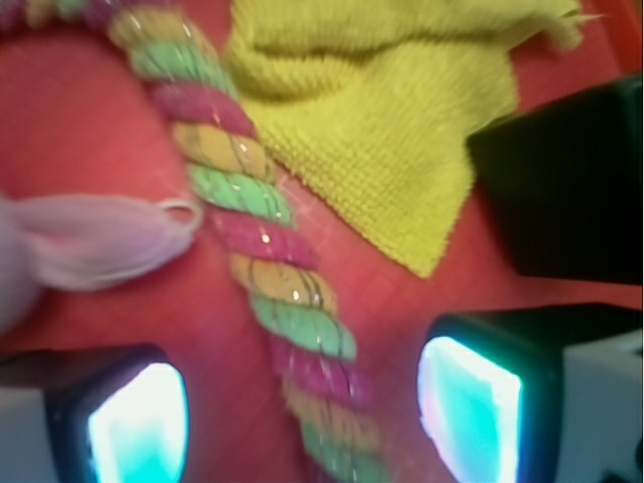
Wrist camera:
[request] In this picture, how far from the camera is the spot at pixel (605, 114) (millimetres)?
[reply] About 53 mm
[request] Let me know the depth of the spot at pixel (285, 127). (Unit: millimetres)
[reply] About 75 mm
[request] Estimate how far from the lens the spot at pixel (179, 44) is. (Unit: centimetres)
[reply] About 6.7 cm
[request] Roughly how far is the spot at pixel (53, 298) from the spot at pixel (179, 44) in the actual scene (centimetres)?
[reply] About 6.2 cm
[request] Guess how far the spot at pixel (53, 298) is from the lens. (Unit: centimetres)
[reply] About 7.1 cm
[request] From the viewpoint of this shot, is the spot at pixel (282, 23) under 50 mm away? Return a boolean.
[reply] False
